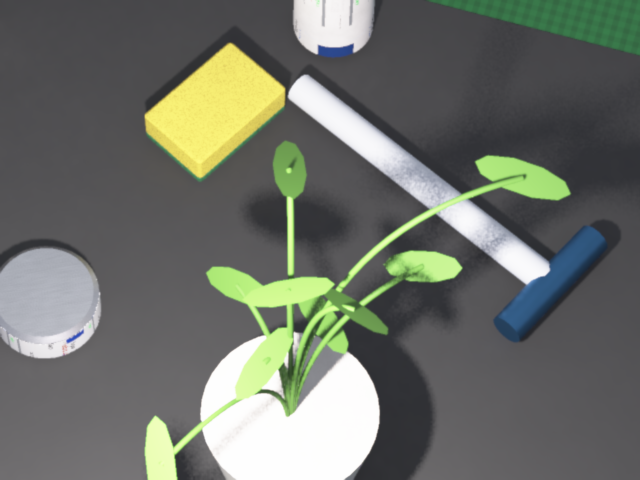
Say the depth of the sponge located at (215,111). (Unit: centimetres) Reply in plain English. The depth of the sponge located at (215,111) is 213 cm.
Quick check: how far is the can located at (48,302) from the sponge located at (215,111), in centimetres? Reply in plain English. The can located at (48,302) and the sponge located at (215,111) sit about 22 cm from each other.
How long would a straight line from the point at (29,338) to the hammer located at (462,215) be, in centimetres? Reply in plain English. A string stretched from the point at (29,338) to the hammer located at (462,215) would measure 36 cm.
Estimate the distance from the camera to the can located at (48,302). (Unit: centimetres) Reply in plain English. The can located at (48,302) has a depth from the camera of 205 cm.
In three-dimensional space, how far apart are the point at (139,190) and the point at (38,342), in centimetres? Reply in plain English. The actual distance between the point at (139,190) and the point at (38,342) is close to 17 cm.
Camera distance of the hammer located at (462,215), in centimetres? Reply in plain English. The hammer located at (462,215) lies at roughly 210 cm from the camera.
